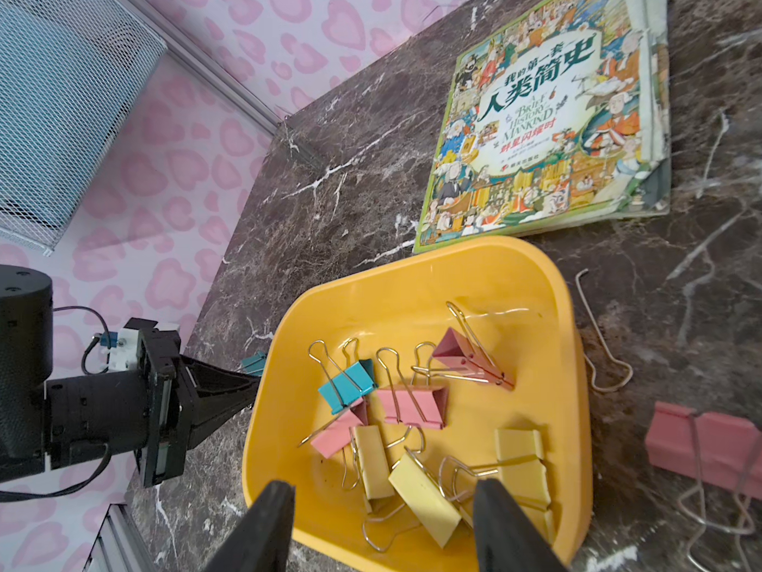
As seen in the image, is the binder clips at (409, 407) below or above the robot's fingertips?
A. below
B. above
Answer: B. above
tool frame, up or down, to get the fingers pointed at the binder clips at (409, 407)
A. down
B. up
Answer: A. down
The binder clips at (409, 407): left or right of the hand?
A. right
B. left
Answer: A. right
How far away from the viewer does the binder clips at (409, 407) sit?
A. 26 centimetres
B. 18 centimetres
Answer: A. 26 centimetres
